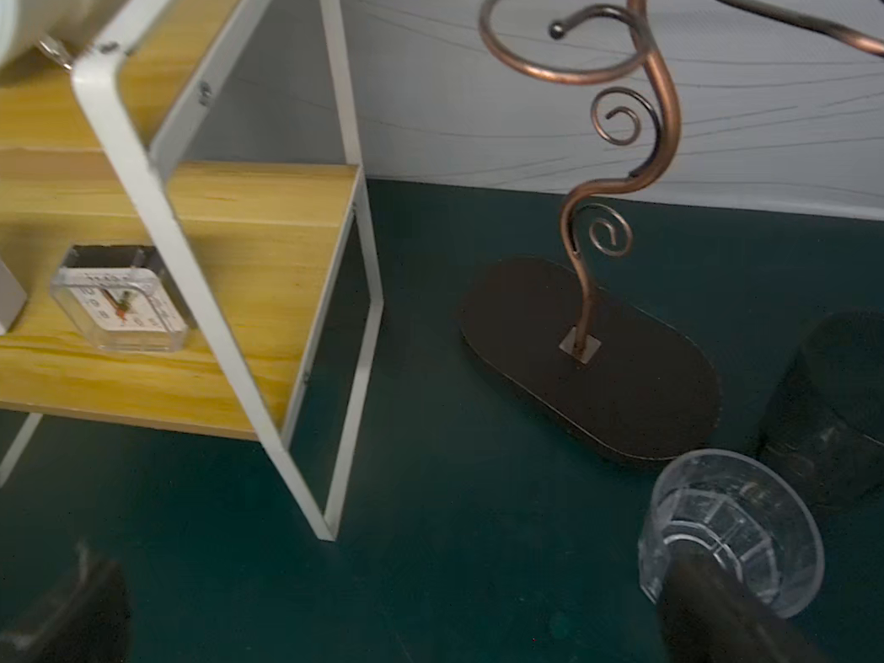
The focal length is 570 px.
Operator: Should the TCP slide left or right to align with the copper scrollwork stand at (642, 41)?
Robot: right
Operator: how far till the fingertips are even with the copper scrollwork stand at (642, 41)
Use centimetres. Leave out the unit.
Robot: 22.2
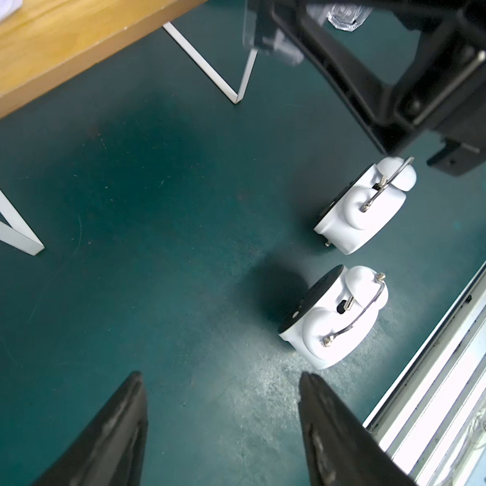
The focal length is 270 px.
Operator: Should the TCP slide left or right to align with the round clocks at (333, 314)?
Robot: right
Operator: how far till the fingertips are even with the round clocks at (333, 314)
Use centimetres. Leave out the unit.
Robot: 9.9
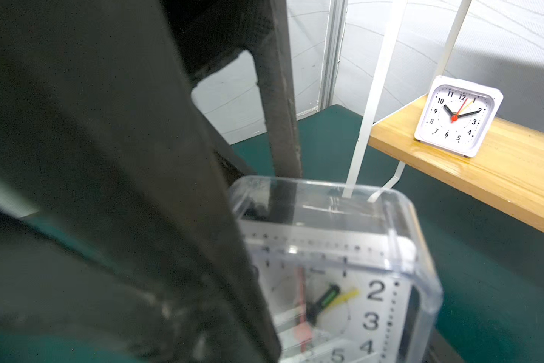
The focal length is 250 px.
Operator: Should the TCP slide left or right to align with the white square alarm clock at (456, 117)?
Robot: right
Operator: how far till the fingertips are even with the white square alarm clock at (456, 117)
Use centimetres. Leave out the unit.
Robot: 17.6
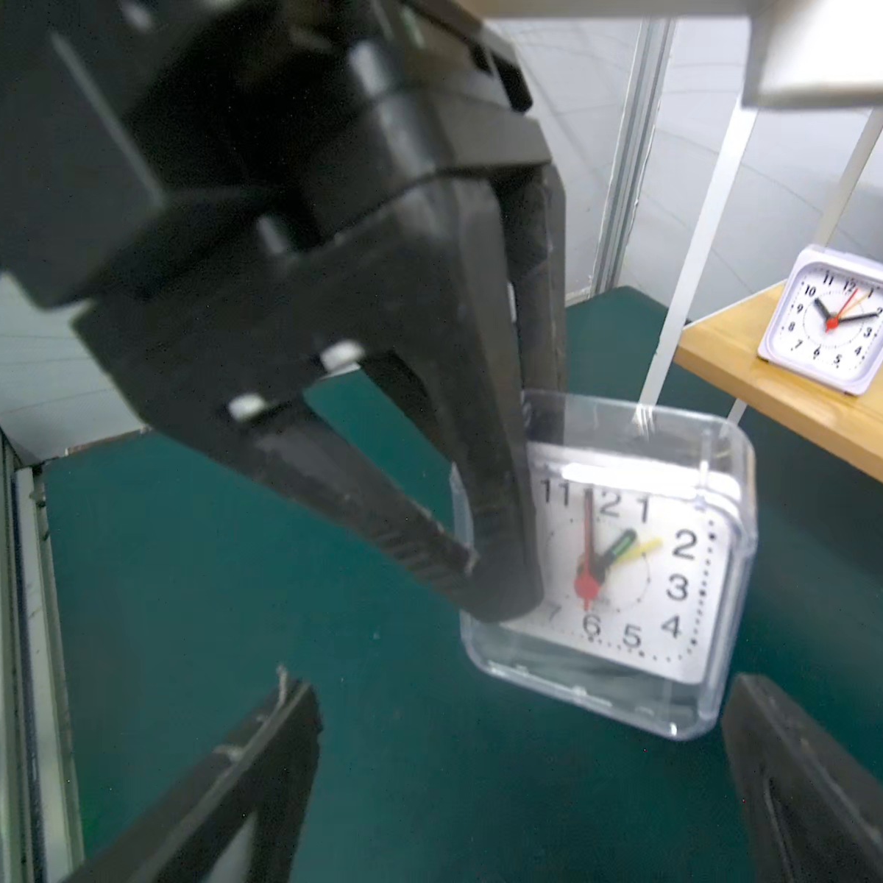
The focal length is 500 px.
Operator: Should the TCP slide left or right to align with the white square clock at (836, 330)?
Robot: right
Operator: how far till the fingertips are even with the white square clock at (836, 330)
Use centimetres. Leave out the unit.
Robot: 20.2
